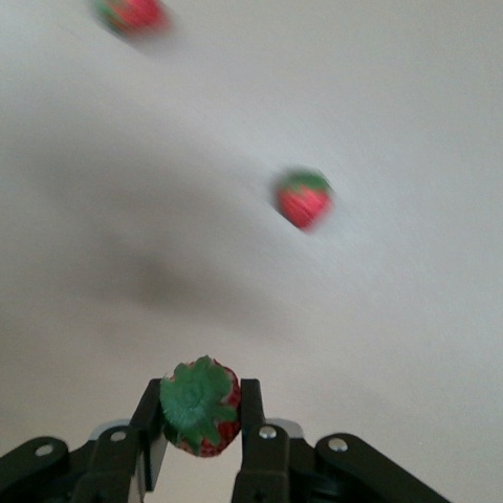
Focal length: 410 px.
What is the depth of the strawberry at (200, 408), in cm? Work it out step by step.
Physical size: about 3.2 cm
Edge pixels: (200, 357), (200, 456)
Apparent size = 456 - 357 = 99 px
Depth = focal length * physical size / apparent size = 410 * 3.2 / 99 = 13.3 cm
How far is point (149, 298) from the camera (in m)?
0.270
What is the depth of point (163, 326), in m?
0.273
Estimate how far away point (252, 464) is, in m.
0.100
